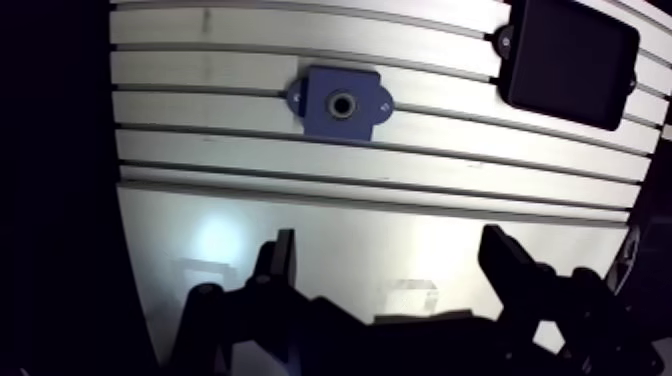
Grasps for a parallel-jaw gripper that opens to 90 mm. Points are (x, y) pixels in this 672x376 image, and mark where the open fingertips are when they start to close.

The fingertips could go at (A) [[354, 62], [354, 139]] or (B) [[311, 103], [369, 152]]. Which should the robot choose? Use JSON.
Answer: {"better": "A", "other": "finger_hits_object"}

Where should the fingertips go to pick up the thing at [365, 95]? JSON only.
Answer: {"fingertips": [[301, 125], [380, 131]]}

